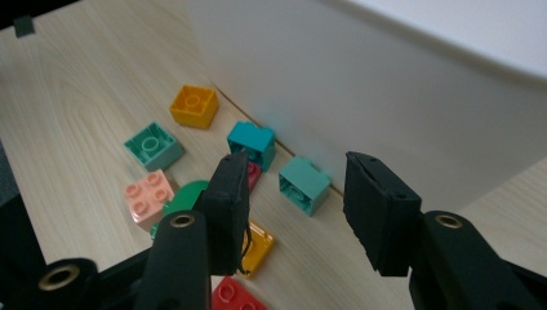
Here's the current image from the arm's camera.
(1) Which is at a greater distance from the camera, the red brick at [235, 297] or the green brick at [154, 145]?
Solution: the green brick
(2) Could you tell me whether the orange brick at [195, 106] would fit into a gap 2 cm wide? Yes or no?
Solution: no
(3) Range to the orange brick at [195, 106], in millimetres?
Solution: 246 mm
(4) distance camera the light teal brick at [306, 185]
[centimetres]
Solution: 18.7 cm
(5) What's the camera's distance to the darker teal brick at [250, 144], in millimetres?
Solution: 208 mm
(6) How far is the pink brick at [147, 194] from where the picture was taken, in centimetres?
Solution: 20.2 cm
